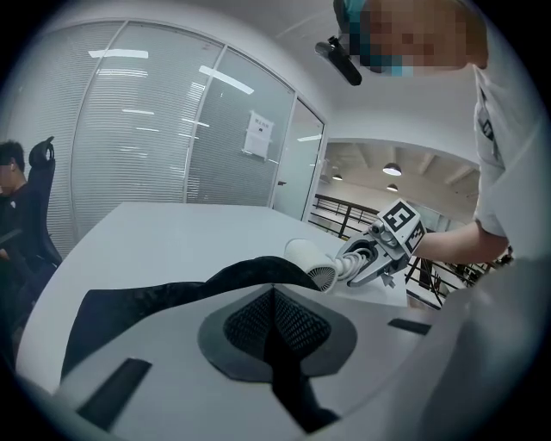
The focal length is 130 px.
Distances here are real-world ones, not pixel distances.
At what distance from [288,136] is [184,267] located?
1.762 m

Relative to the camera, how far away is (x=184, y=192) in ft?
3.342

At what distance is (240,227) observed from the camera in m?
0.484

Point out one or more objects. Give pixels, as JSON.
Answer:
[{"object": "bag", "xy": [138, 301]}]

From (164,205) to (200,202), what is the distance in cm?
62.1

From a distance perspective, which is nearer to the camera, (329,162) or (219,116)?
(219,116)

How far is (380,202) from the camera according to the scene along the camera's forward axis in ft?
12.018

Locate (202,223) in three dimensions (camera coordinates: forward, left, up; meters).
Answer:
(0.450, 0.251, -0.017)

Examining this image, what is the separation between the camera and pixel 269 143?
1385mm

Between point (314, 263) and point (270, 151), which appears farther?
point (270, 151)

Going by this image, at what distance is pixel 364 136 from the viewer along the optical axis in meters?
1.592

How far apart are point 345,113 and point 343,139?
1.727 ft

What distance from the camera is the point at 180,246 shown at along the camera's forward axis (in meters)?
0.282

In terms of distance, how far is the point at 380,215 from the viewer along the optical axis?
0.231 m

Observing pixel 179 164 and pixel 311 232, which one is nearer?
pixel 311 232

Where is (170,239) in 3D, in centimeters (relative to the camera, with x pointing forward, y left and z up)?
(30.0, 27.0, -5.4)

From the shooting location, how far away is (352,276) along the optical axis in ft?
0.697

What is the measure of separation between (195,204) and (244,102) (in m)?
1.163
